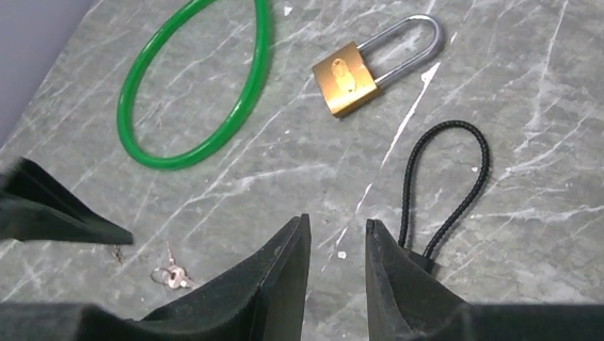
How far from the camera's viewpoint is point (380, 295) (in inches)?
3.26

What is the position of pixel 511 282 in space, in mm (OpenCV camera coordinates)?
(141, 76, 298)

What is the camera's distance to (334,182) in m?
0.389

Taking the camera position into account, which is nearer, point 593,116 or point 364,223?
point 593,116

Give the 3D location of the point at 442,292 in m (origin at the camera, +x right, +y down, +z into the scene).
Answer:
(0.026, 0.023, 0.084)

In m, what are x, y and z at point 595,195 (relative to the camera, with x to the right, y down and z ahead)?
(0.195, 0.017, 0.287)

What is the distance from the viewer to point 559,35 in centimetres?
33.0

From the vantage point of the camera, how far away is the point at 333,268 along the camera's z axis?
0.366 m

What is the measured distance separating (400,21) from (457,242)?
19.8cm

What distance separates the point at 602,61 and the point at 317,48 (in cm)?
24.3

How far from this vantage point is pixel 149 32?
576mm

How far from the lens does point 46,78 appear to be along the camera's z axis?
2.159 feet

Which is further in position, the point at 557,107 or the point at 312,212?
the point at 312,212

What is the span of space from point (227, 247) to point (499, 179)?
0.787 ft

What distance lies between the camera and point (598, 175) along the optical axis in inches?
11.39

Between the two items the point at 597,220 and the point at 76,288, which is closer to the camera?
the point at 597,220

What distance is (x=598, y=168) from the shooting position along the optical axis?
291 mm

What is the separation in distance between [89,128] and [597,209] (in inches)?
21.11

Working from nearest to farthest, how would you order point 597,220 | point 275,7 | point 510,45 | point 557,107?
point 597,220 → point 557,107 → point 510,45 → point 275,7

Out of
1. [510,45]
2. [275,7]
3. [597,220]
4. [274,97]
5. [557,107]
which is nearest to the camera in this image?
[597,220]

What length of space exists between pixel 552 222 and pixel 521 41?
14.5 cm

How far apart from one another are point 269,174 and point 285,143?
32 mm

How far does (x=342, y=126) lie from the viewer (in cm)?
40.2
